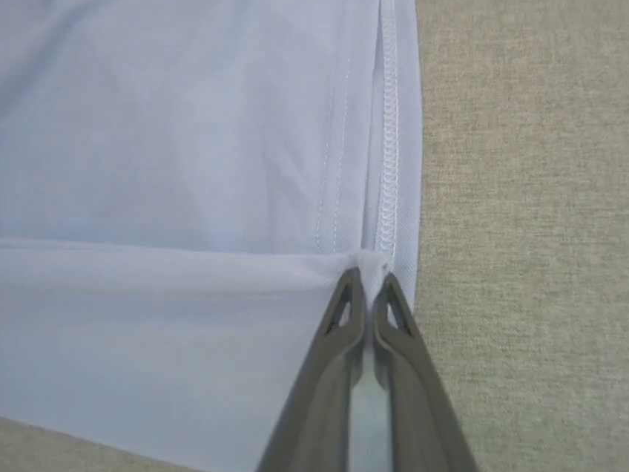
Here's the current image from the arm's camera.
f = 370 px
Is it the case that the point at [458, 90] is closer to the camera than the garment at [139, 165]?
yes
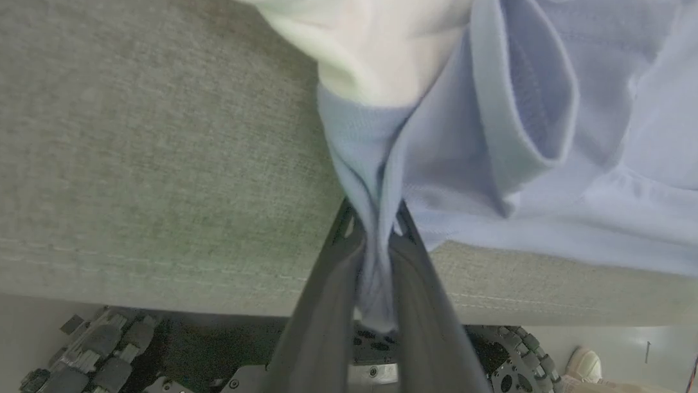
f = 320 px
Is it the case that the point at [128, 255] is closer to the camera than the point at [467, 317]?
yes
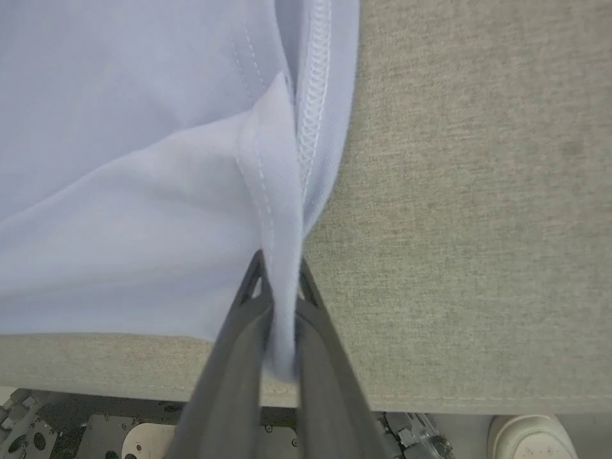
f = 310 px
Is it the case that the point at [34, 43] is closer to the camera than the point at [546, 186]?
no
